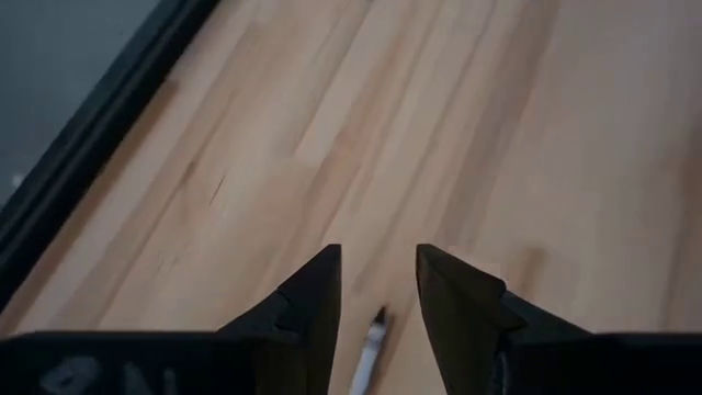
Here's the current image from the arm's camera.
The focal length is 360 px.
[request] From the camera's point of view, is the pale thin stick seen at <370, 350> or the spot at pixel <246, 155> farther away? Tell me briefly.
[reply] the spot at pixel <246, 155>
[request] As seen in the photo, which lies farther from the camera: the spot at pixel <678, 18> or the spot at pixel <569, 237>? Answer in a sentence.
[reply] The spot at pixel <678, 18> is deeper.
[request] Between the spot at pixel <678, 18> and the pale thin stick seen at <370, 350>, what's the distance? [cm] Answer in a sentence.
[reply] The distance is about 34.4 cm.
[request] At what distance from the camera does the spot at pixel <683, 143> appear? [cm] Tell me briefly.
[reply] About 24.4 cm.
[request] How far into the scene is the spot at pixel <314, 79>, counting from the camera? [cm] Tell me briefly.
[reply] Roughly 28.2 cm.
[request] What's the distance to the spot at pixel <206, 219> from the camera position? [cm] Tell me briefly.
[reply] Around 24.9 cm.
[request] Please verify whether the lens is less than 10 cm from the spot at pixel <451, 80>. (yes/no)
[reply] No.
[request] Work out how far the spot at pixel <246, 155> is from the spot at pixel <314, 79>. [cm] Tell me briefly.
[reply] Approximately 8.1 cm.
